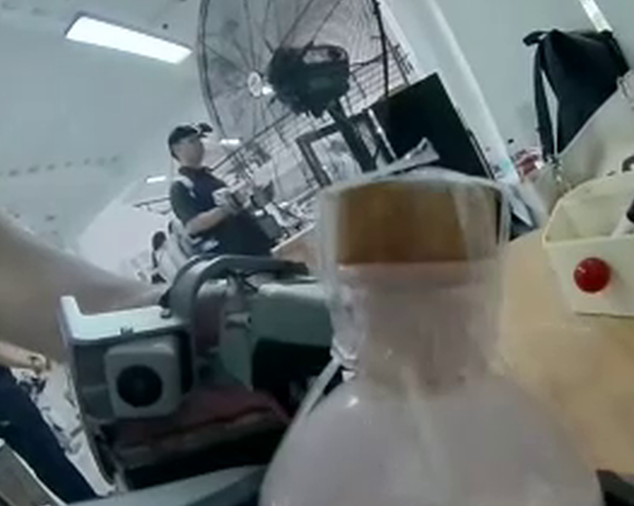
Comparing the tan cap near <418, 230> with the surface at <558, 386>, the nearer to the camera is the tan cap near <418, 230>.
The range from the camera to the surface at <285, 478> is 0.078 m.
The distance between the lens and the fan near <288, 54> is 0.943 m.
